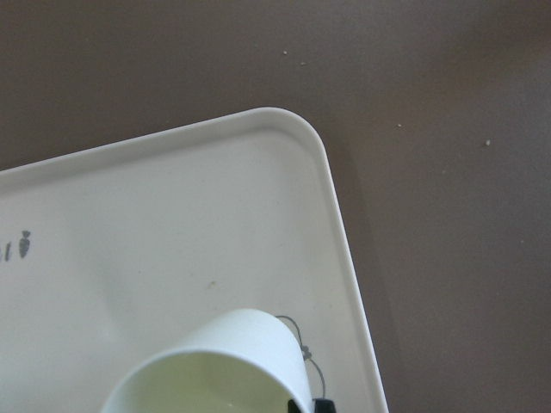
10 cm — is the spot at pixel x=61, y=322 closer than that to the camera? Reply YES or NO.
NO
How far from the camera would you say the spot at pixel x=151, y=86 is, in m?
0.250 m
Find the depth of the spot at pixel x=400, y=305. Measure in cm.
23.4 cm
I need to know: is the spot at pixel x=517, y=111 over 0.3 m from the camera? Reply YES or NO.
NO
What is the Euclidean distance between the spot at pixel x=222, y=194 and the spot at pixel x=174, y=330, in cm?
8.8 cm
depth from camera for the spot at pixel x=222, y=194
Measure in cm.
24.2 cm
